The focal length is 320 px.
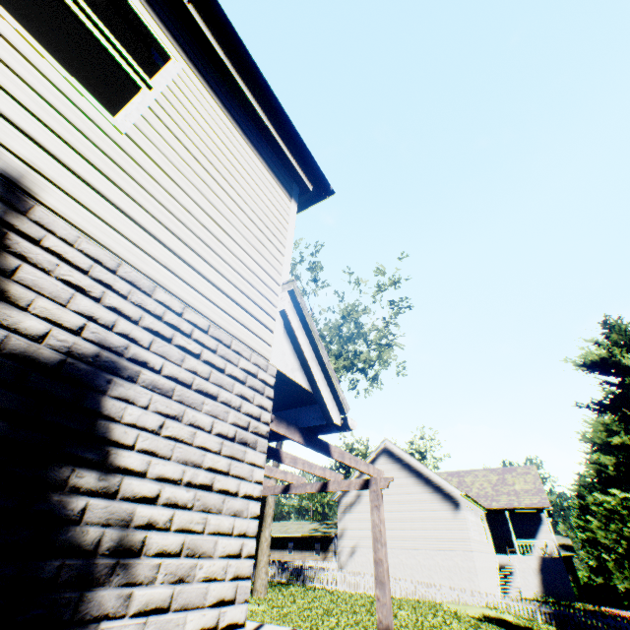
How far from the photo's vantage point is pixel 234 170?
3600mm

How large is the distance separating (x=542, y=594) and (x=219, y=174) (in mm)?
37466

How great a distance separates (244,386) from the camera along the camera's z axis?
8.84 ft

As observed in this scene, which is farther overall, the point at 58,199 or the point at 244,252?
the point at 244,252

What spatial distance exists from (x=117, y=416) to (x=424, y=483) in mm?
27955

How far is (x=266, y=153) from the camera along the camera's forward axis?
176 inches

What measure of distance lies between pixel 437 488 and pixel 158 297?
27695 mm

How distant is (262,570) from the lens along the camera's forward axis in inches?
710

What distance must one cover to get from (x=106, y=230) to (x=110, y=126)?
89 centimetres

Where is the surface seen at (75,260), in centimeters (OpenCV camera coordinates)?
(-138, -31, 181)

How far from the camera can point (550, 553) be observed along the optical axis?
27750 mm

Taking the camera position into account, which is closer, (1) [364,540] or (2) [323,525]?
(1) [364,540]

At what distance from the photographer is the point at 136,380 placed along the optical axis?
1.91 meters

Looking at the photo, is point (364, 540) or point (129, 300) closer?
point (129, 300)

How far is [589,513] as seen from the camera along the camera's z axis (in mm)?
35062

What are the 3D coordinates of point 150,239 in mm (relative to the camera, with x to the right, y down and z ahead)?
(-1204, -550, 2301)

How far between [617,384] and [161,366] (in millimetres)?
17341

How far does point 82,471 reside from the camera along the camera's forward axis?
1.54 meters

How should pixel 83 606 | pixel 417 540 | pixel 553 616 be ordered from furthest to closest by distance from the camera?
1. pixel 417 540
2. pixel 553 616
3. pixel 83 606

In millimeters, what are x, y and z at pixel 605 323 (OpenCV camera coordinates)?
(12762, 367, 13820)

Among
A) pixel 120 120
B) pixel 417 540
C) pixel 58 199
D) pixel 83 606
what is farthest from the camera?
pixel 417 540

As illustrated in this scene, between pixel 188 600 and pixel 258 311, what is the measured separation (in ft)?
7.13

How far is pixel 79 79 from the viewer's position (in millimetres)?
4000
